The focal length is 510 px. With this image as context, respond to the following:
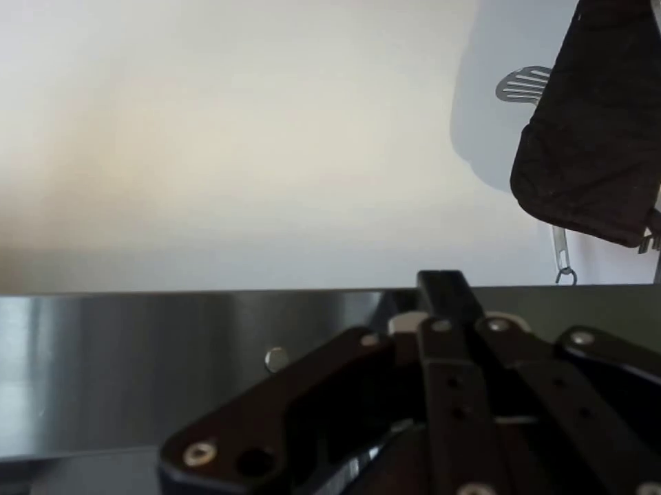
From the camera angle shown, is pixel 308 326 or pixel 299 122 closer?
pixel 308 326

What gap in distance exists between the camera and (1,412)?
155 mm

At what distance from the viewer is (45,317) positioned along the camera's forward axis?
0.163 meters

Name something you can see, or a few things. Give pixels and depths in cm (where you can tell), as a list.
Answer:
- stainless-steel range hood (107, 384): 16.1 cm
- round button (275, 358)

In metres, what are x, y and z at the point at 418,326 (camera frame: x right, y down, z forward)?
(0.023, 0.020, 0.129)

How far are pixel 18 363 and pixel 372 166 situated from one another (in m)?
0.605

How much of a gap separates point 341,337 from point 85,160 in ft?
2.111

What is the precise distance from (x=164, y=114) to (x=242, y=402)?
26.00 inches

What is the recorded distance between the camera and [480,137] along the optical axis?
75.6 centimetres

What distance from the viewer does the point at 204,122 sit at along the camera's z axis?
697 mm

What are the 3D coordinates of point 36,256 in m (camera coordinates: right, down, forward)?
(-0.361, 0.011, 0.634)

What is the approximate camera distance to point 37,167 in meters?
0.653

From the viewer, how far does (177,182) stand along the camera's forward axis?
2.222ft

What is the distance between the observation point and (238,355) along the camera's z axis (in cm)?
16.9

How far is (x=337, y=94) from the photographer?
73.4cm

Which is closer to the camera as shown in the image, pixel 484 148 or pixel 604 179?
pixel 604 179

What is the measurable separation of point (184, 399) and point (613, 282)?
56.5 cm
